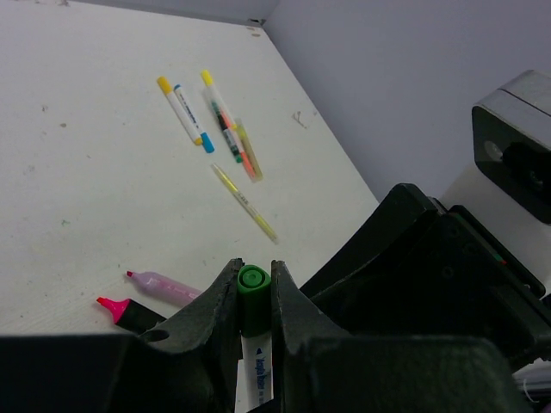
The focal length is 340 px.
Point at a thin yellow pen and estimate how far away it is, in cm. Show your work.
Pixel: (245, 202)
Endpoints: (212, 164), (277, 242)
Apparent size = sqrt((277 - 212)**2 + (242 - 164)**2) = 102 px
Physical size ~ 15.2 cm
Distance = focal length * physical size / apparent size = 340 * 15.2 / 102 = 50.7 cm
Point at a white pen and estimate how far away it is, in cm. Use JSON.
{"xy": [256, 366], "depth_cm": 14.7}
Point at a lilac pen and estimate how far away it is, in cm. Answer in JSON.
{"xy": [164, 286], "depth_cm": 36.0}
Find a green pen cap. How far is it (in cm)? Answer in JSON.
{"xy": [254, 279], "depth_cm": 12.1}
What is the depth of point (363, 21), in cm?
71.2
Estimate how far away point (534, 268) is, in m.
0.135
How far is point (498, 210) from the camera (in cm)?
14.3
